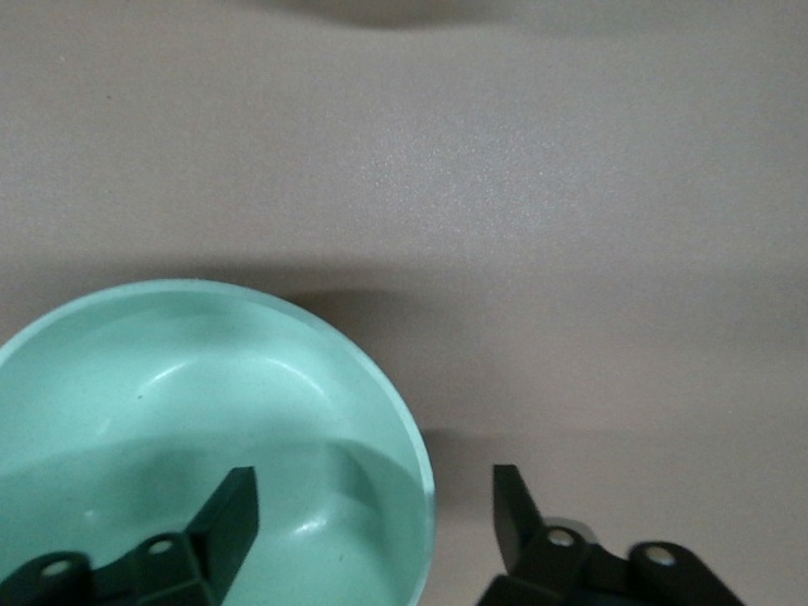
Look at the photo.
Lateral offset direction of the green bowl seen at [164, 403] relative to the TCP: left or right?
I'd say left.
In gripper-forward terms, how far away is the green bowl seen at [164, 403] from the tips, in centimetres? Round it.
1 cm in the pointing direction.
